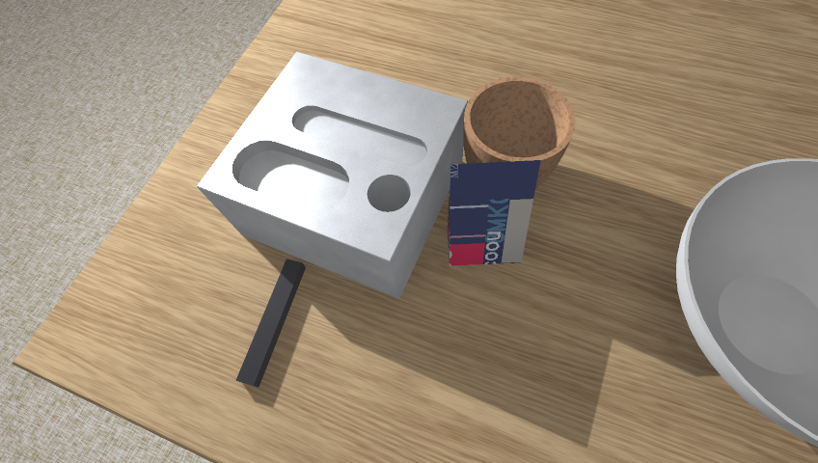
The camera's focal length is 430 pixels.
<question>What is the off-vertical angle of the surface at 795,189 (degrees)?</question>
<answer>30 degrees</answer>
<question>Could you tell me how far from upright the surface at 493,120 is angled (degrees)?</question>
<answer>9 degrees</answer>
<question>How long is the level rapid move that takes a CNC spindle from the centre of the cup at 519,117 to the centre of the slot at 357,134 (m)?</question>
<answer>0.11 m</answer>
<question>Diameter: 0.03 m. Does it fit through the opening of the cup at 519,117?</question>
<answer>yep</answer>
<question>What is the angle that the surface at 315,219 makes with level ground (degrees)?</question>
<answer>0 degrees</answer>
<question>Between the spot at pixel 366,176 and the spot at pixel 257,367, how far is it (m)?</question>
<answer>0.14 m</answer>
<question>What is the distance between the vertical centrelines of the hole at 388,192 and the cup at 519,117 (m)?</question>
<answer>0.10 m</answer>
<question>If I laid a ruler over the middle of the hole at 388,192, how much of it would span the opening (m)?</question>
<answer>0.03 m</answer>
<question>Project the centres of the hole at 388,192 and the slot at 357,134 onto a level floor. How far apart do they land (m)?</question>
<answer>0.05 m</answer>
